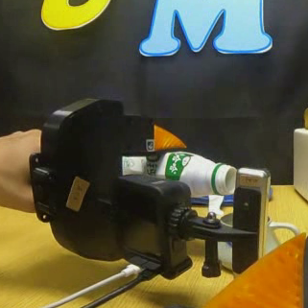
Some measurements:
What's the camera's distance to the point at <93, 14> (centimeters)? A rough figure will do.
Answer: 85
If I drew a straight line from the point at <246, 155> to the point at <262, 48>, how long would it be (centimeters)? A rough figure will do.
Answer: 32
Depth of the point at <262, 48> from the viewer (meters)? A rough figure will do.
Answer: 0.70
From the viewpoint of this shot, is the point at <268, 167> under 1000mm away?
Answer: Yes
